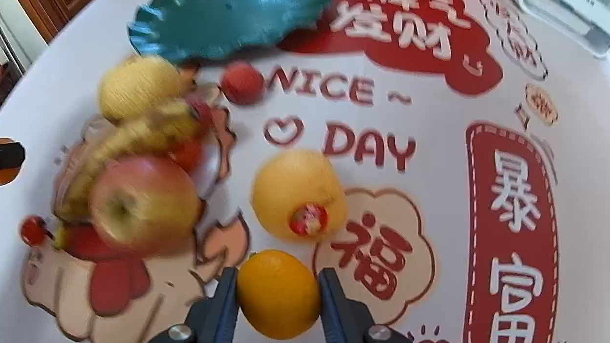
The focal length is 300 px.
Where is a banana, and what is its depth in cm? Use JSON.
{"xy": [131, 151], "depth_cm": 17.7}
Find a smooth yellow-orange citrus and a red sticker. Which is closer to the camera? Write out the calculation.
Smooth yellow-orange citrus: pixel (278, 295), depth ~ 10.4 cm
Red sticker: pixel (310, 220), depth ~ 15.1 cm
Comparison: 10.4 < 15.1
Answer: smooth yellow-orange citrus
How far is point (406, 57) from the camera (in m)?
0.253
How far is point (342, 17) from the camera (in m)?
0.287
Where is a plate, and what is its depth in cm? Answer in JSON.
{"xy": [229, 9], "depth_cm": 30.2}
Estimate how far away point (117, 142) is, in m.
0.180
